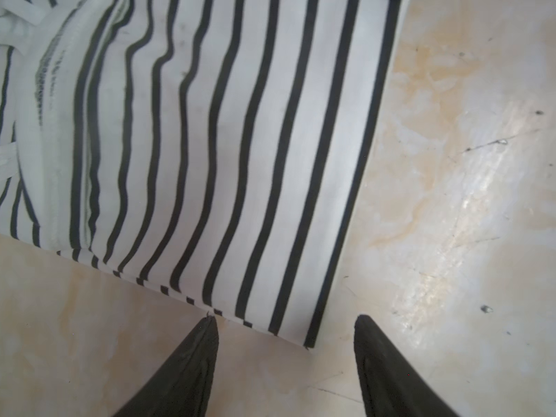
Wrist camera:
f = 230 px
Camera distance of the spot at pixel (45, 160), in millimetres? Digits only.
132
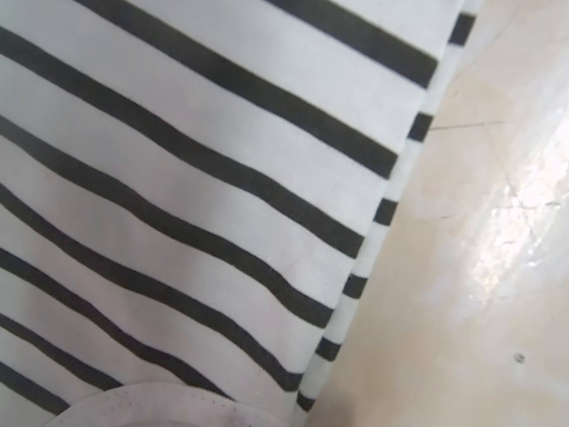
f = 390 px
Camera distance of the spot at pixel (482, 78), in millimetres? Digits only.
80
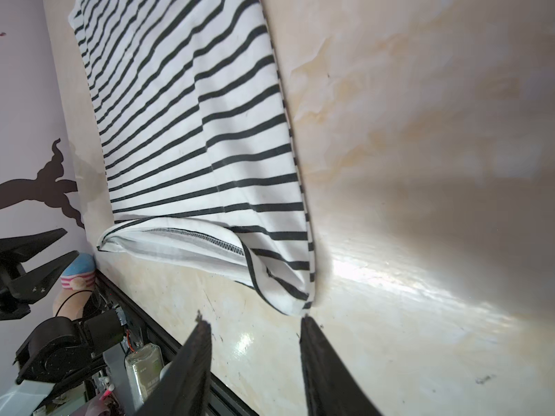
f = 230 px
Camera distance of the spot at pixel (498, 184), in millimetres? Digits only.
103
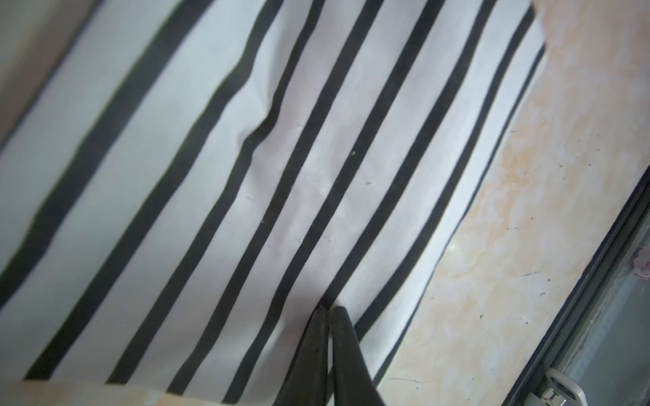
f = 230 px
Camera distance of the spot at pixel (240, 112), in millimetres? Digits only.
79
